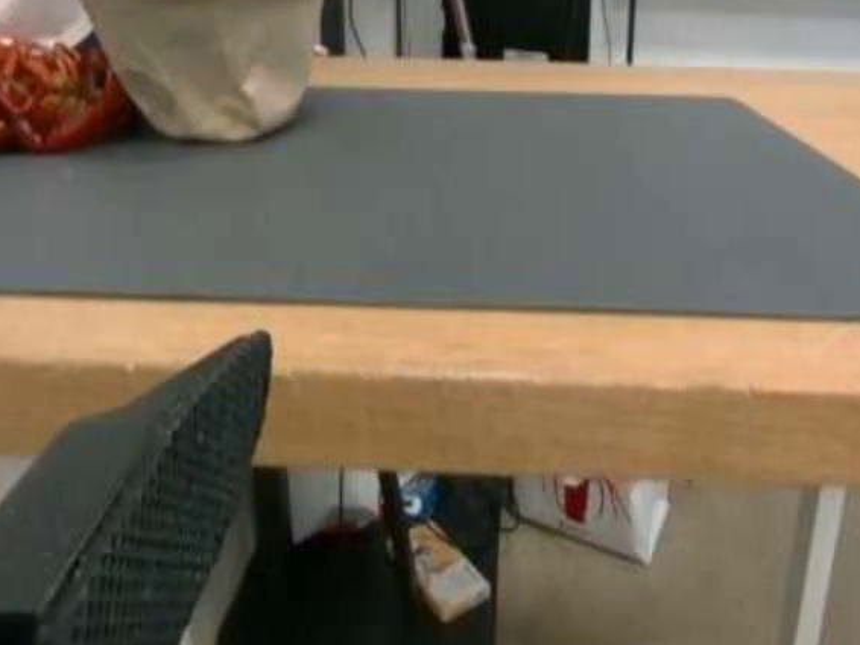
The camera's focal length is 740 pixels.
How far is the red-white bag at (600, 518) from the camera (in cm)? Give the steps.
True size ≈ 28.6 cm
Edges: (521, 514), (662, 522)
Size in pixels = sqrt((662 - 521)^2 + (522 - 514)^2) = 141 px
Distance = focal length * true size / size in pixels = 740 * 28.6 / 141 = 150.1 cm
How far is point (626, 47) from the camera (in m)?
2.68
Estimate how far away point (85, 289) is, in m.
0.23
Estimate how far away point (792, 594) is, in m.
0.90
